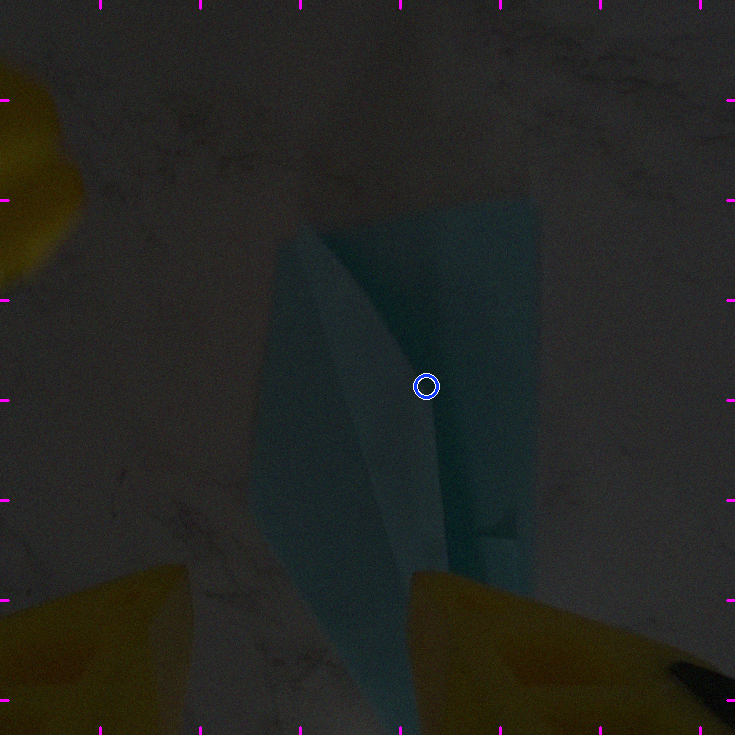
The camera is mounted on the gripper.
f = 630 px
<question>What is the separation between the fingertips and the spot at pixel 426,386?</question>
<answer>11.4cm</answer>
